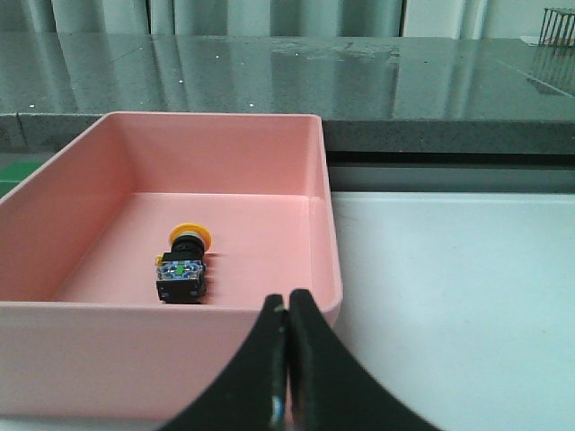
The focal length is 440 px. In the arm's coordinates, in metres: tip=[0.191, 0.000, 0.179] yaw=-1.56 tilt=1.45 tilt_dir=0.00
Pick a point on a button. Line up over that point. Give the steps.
Button: pixel (185, 264)
Spot straight below the gripper: below the image
Gap right in the image ≈ -0.083 m
Gap up in the image ≈ 0.217 m
Image right, in the arm's axes = (cos(yaw), sin(yaw)) = (cos(-1.56), sin(-1.56)) = (0.011, -1.000)
Image up, in the arm's axes = (-sin(yaw), cos(yaw)) = (1.000, 0.011)
Move = gap right × image right + gap up × image up = -0.083 × (0.011, -1.000) + 0.217 × (1.000, 0.011) = (0.216, 0.085) m
Goal = tip + move = (0.191, 0.000) + (0.216, 0.085) = (0.407, 0.085) m
Distance to move = √(0.216² + 0.085²) = 0.232 m
Lined up before the move (within 0.02 m)? 0.232 ≥ 0.02, so no
